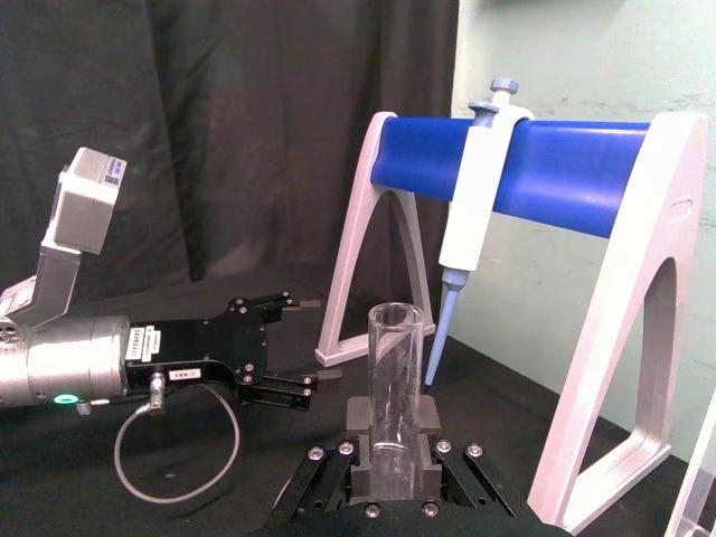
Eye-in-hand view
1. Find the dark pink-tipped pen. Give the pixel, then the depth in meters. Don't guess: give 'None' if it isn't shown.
None
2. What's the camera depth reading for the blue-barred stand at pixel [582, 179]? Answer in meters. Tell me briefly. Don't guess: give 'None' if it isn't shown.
Close to 0.276 metres.
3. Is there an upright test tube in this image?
yep
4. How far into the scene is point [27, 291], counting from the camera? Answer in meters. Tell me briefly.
I'd say 0.257 metres.
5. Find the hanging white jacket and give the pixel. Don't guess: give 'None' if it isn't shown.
None
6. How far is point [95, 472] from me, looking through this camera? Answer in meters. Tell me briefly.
0.355 metres, roughly.
